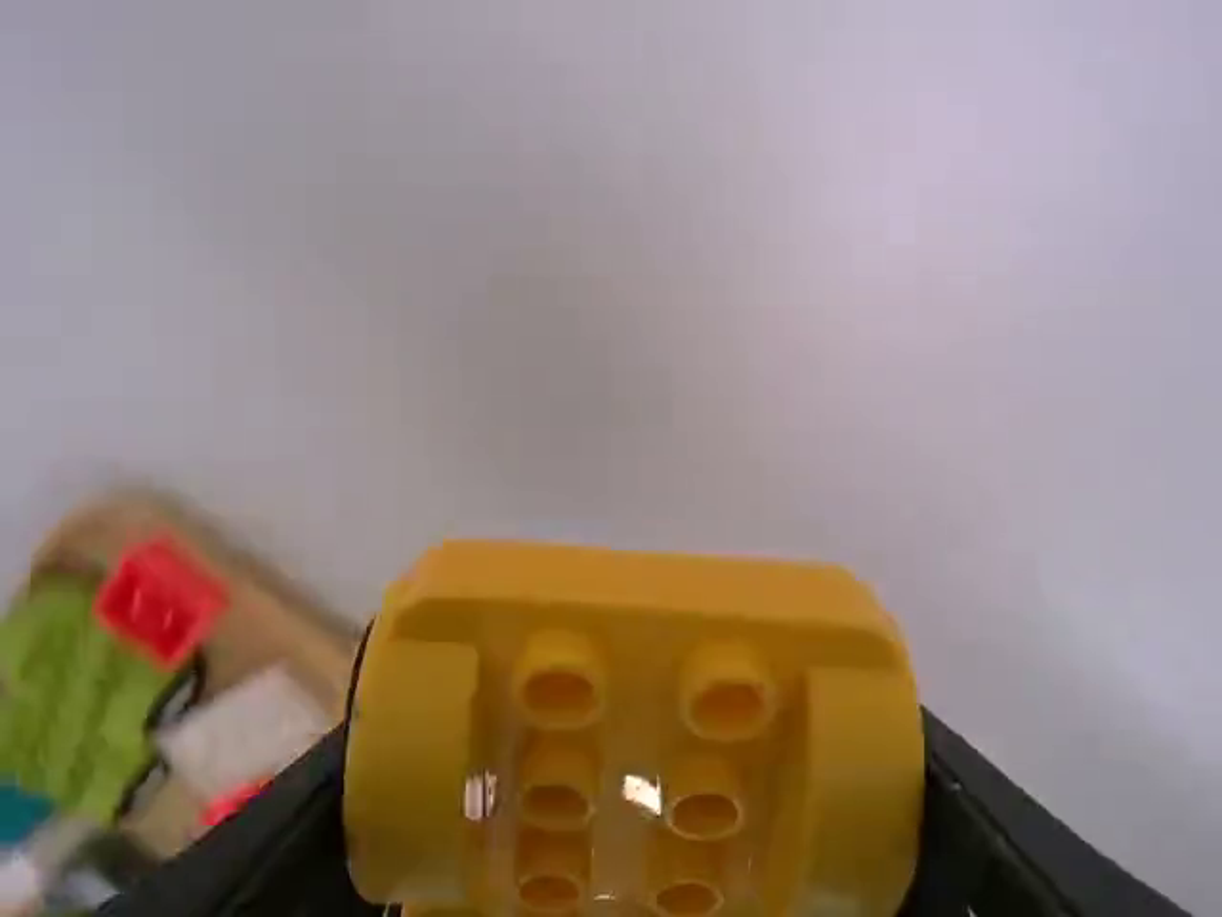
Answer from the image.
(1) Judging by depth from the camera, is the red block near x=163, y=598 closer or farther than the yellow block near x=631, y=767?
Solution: farther
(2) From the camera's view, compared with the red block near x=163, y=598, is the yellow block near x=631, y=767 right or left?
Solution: right
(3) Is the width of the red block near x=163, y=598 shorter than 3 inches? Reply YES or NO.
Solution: YES
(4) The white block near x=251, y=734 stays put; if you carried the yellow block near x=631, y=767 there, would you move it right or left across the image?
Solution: left
